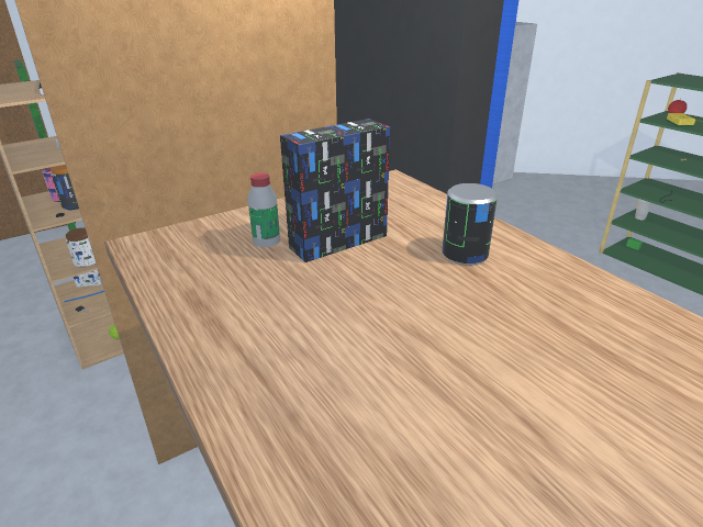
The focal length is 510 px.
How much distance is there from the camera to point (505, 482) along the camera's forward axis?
0.462m

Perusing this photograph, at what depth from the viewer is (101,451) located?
155.6 cm

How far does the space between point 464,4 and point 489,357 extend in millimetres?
1260

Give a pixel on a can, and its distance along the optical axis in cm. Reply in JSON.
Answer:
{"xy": [469, 223], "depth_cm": 75.2}

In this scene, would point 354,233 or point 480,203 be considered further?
point 354,233

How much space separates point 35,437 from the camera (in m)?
1.605

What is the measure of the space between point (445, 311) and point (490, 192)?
20.2cm

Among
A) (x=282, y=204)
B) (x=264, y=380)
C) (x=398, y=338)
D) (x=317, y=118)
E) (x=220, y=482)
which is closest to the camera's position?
(x=220, y=482)

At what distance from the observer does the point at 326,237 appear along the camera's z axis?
0.804 metres

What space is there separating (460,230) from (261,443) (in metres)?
0.429

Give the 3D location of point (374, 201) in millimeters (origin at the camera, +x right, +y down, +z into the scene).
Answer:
(37, -101, 827)

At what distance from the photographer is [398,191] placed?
1.049m

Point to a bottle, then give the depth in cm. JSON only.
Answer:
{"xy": [263, 211], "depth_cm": 81.4}

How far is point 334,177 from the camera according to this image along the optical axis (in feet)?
2.502

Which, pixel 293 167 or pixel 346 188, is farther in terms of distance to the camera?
pixel 346 188

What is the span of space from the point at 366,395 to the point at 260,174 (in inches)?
16.61

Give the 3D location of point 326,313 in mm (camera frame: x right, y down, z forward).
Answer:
(-33, 68, 687)

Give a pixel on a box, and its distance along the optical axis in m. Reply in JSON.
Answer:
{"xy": [335, 187], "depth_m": 0.771}

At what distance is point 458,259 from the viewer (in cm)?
78.8

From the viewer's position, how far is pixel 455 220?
0.762m
